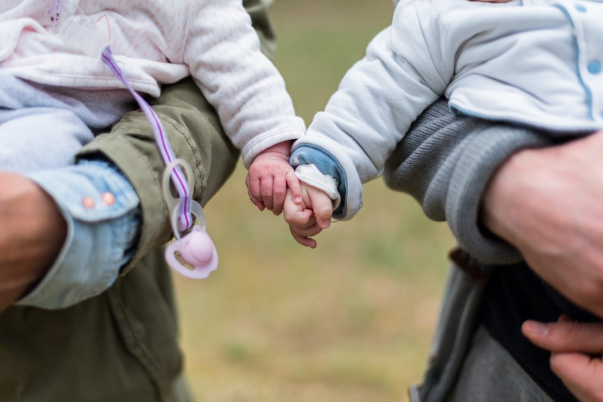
The gray sweater sleeve at (457, 173) closer than 100cm to the lens?
A. Yes
B. No
A
Quick one: depth of the rolled denim sleeve at (88, 231)?
A. 67.8cm
B. 35.2cm
A
Find the distance between the pacifier clip and the camera.
A. 42.8cm
B. 74.4cm
C. 129.4cm
D. 225.2cm
B
